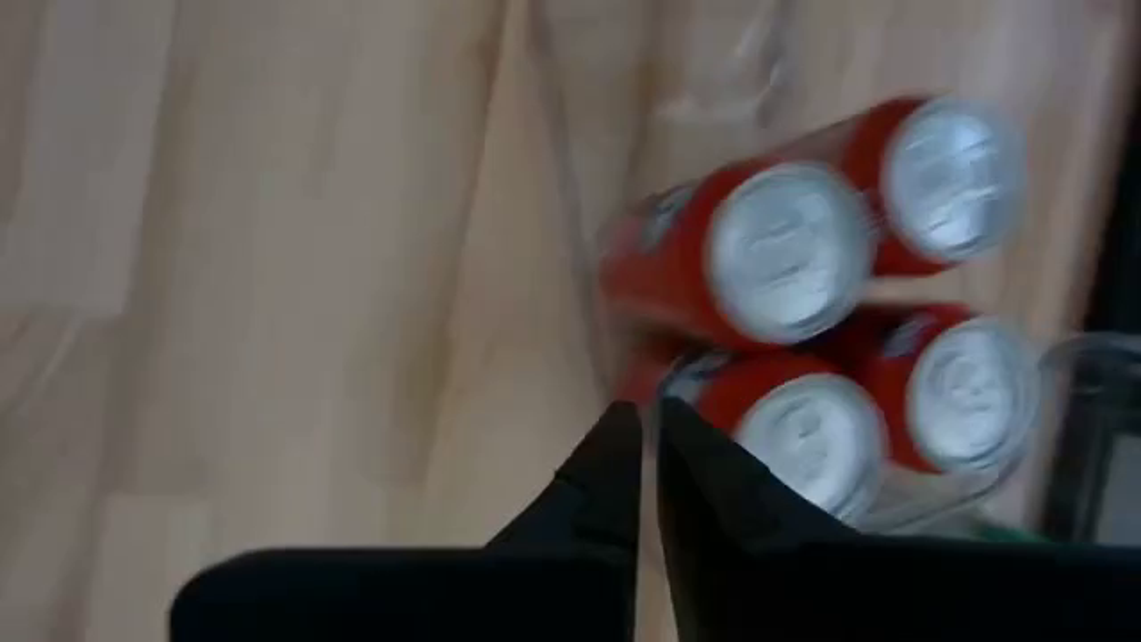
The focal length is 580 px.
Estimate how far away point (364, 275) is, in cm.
27.1
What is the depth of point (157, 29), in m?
0.247
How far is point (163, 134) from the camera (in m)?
0.250
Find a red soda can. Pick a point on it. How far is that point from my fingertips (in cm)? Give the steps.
Where the fingertips would meet: at (630, 422), depth ≈ 10.9 cm
Red soda can: at (738, 252), depth ≈ 17.4 cm
Ahead = object depth - fingertip depth = 17.4 - 10.9 = 6.5 cm
Right of the fingertips ≈ 3.9 cm
Down from the fingertips ≈ -4.0 cm
Total distance = √(ahead² + right² + down²) = √(6.5² + 3.9² + (-4.0)²) = 8.6 cm
